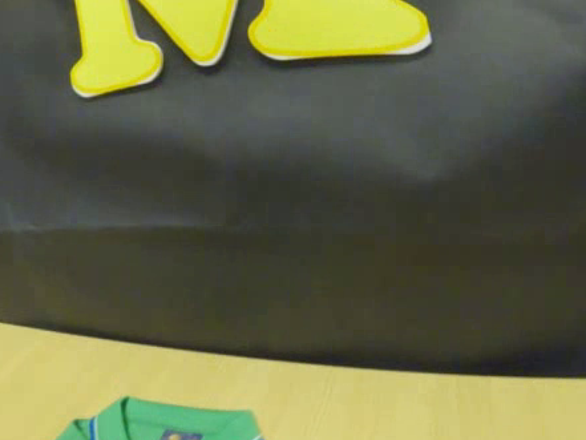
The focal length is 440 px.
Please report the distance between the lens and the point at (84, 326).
The point at (84, 326) sits about 20.7 in away.
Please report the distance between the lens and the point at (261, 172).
The point at (261, 172) sits about 15.2 in away.
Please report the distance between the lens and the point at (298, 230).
The point at (298, 230) sits about 15.7 in away.
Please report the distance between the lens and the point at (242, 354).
The point at (242, 354) sits about 18.9 in away.
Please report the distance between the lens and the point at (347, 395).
The point at (347, 395) sits about 15.6 in away.
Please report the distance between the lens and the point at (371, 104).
The point at (371, 104) sits about 13.5 in away.
